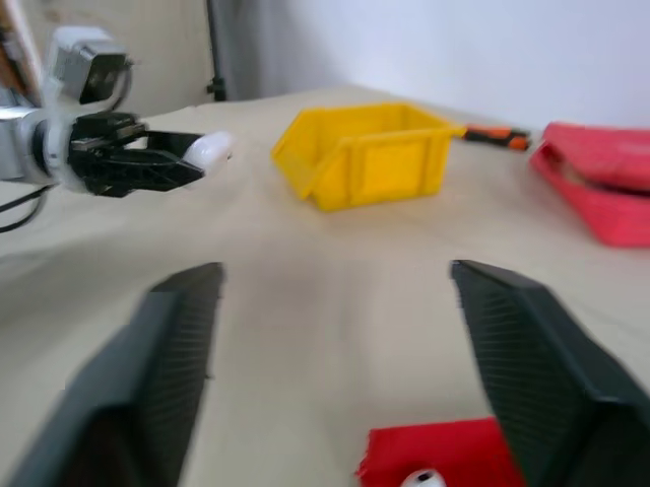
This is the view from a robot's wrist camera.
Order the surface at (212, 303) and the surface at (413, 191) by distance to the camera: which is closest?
the surface at (212, 303)
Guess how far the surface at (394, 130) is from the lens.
525 mm
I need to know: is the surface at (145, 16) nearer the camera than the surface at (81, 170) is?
no
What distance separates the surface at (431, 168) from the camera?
441 mm
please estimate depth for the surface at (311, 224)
408 mm
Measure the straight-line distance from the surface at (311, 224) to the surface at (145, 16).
741 mm
